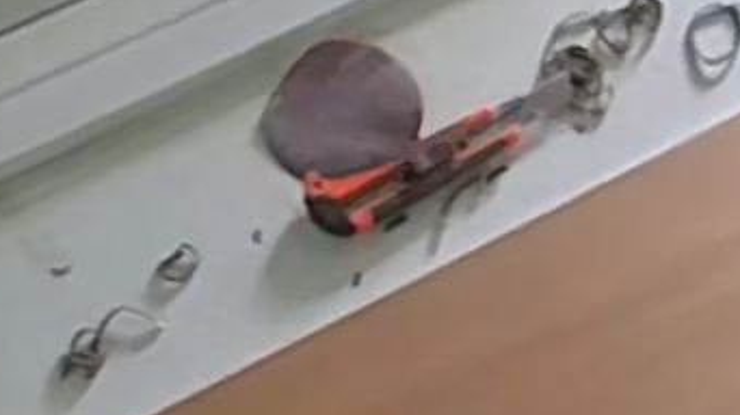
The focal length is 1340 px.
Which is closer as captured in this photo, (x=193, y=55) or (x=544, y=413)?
(x=544, y=413)

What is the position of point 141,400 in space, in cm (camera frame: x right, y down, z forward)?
(-12.9, 10.9, 74.7)

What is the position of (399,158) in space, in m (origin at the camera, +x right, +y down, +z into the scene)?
(0.017, -0.029, 0.799)

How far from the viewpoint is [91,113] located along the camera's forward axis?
826 millimetres

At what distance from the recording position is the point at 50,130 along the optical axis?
0.817 m

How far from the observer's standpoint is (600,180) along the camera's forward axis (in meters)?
0.809

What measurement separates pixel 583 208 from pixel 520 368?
109 millimetres

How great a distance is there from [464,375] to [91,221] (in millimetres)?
238

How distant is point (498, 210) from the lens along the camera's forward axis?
80.2 cm

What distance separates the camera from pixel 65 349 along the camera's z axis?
0.755m

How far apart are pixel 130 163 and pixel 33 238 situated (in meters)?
0.076

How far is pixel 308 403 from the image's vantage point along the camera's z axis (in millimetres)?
737

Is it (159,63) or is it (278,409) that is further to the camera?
(159,63)

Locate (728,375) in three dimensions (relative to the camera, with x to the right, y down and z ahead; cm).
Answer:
(19.8, 9.3, 74.5)

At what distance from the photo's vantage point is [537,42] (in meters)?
0.860

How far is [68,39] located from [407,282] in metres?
0.265

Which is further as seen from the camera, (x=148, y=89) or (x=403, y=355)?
(x=148, y=89)

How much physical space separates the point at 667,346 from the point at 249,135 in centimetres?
27.9

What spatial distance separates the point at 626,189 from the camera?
0.808 metres

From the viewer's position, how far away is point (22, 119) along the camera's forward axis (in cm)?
81.7

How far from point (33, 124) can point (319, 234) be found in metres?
0.191
